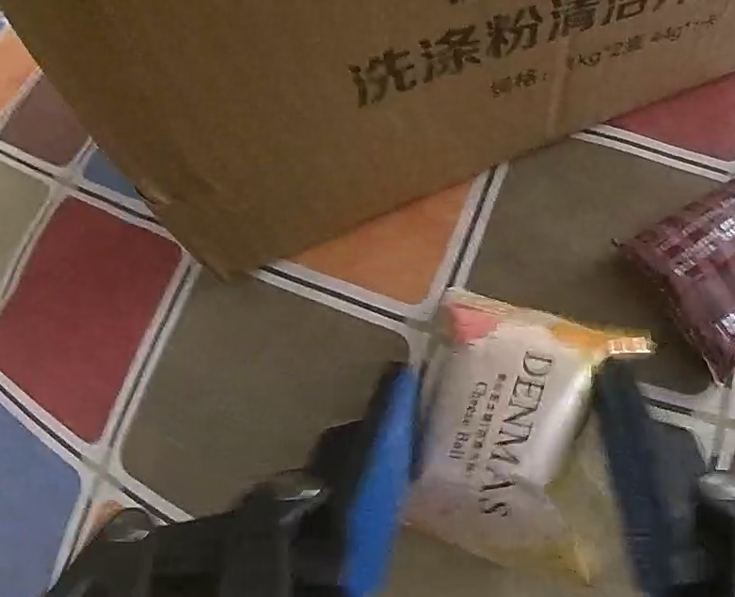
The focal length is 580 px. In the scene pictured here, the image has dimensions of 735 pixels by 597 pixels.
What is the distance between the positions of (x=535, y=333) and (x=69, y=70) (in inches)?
4.04

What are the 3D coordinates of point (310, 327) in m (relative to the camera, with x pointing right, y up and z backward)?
(-0.015, -0.008, -0.153)

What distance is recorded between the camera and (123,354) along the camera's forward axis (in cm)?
16.2

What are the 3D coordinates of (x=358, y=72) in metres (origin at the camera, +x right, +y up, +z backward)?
(-0.003, 0.043, -0.107)

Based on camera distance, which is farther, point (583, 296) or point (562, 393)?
point (583, 296)

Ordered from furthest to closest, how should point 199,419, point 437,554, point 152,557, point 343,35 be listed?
point 199,419
point 437,554
point 343,35
point 152,557

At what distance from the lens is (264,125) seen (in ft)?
0.364

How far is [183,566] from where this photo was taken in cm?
7.5

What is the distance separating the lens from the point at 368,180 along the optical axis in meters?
0.140

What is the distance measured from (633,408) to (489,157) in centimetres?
8.2

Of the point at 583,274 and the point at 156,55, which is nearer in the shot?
the point at 156,55

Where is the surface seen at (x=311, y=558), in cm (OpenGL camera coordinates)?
(-0.9, -3.6, -7.5)

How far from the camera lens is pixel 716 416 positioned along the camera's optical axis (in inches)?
4.72

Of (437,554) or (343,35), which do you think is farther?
(437,554)

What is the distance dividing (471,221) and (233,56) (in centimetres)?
8.4

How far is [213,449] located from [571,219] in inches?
4.49

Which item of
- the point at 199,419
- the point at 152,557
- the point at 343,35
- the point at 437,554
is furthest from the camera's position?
the point at 199,419

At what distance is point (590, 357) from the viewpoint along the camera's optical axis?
4.43 inches

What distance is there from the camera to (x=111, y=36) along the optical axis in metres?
0.080

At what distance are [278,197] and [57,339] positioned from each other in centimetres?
9.6

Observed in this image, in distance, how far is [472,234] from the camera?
0.502ft

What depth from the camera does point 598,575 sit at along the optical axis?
11.3 cm

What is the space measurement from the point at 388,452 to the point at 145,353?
0.093m
